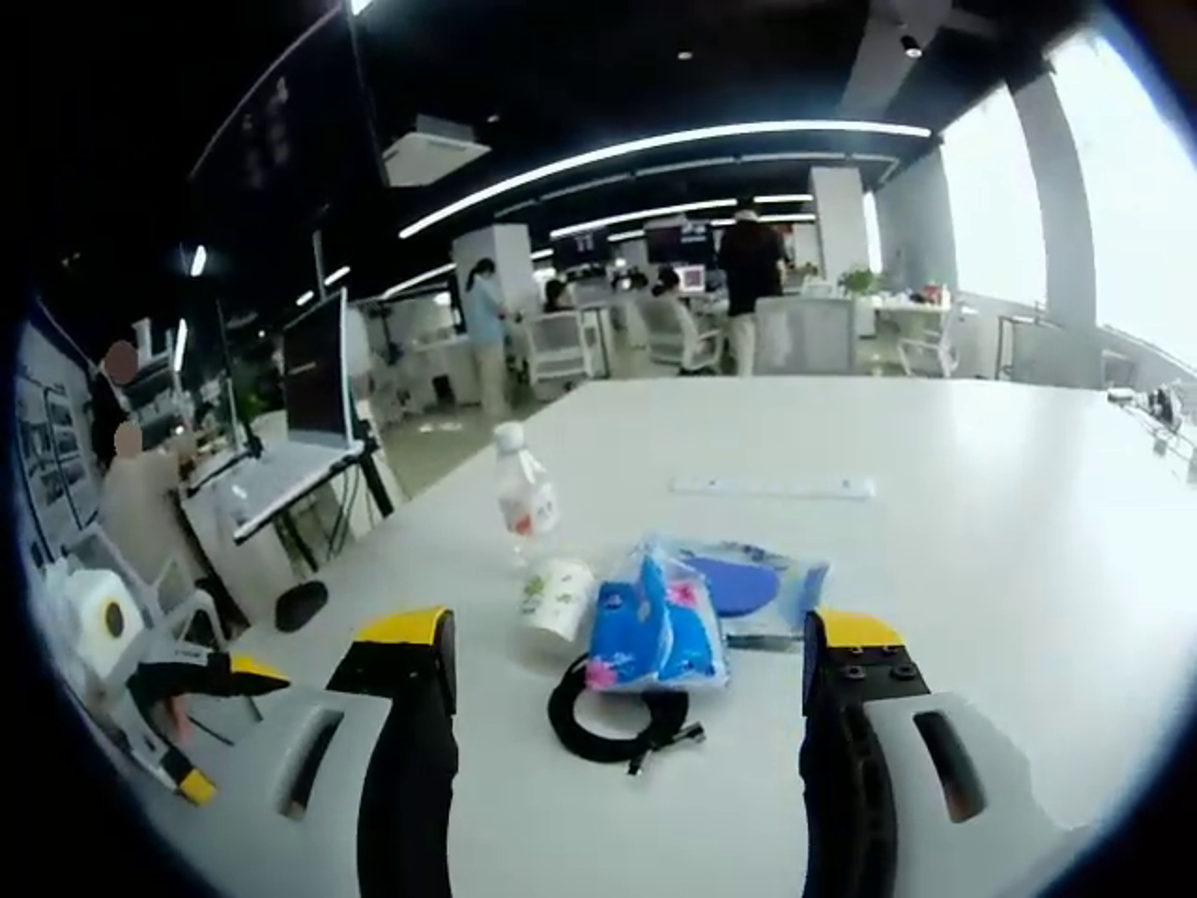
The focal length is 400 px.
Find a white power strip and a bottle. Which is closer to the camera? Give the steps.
White power strip: pixel (775, 487), depth ≈ 53.2 cm
Bottle: pixel (530, 509), depth ≈ 39.4 cm
Depths: 39.4 < 53.2
Closer to the camera: bottle
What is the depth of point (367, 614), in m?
0.38
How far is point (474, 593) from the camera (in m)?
0.41
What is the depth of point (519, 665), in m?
0.31
